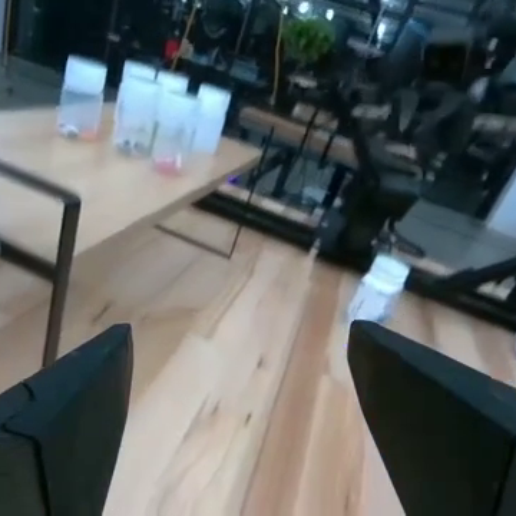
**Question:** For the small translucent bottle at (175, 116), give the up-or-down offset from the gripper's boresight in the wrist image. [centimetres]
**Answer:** up: 3.9

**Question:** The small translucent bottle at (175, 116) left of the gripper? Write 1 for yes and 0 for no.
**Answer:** 1

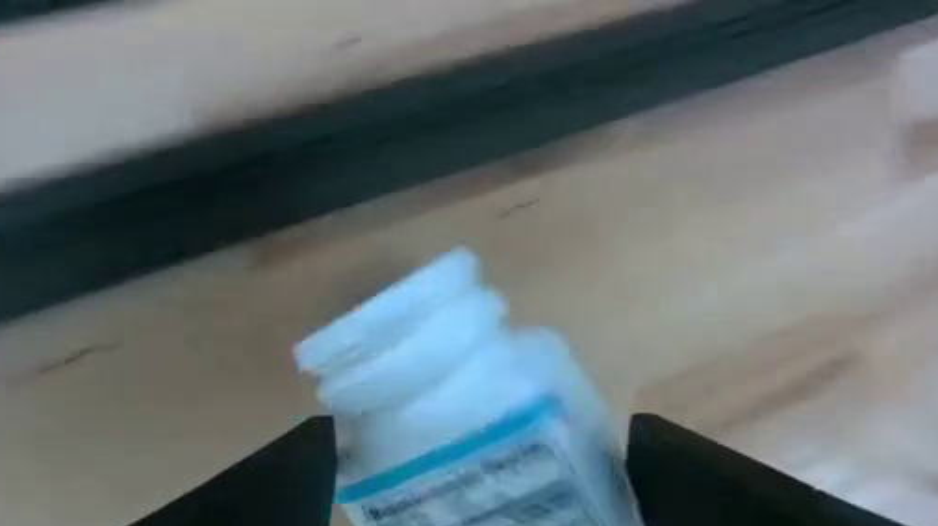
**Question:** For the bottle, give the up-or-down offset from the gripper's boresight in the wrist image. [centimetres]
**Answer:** down: 0.6

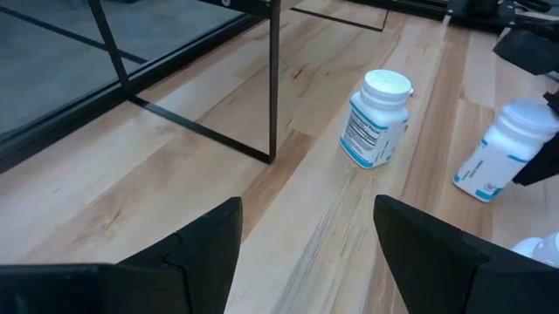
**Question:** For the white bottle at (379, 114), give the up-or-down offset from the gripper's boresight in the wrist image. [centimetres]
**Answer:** up: 1.0

